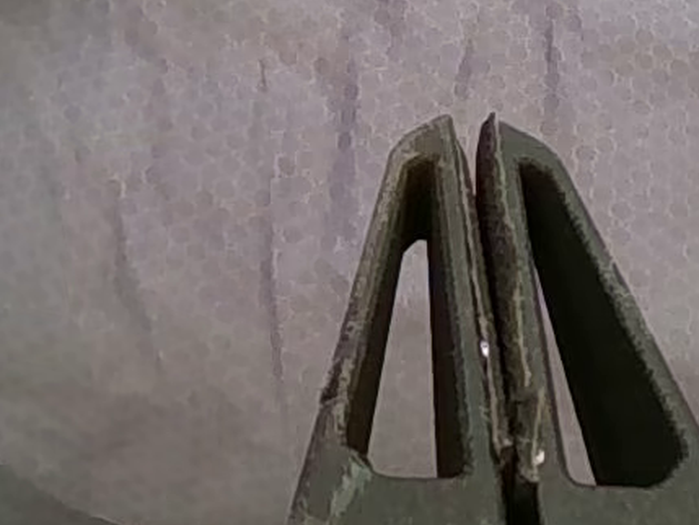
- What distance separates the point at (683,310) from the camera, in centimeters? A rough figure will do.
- Its depth is about 31 cm.
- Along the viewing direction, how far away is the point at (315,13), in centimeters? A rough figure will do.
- Maybe 34 cm.
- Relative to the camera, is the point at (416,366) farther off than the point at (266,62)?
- no
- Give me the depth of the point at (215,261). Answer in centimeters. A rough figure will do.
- Maybe 32 cm.
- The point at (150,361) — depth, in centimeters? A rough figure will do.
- I'd say 31 cm.
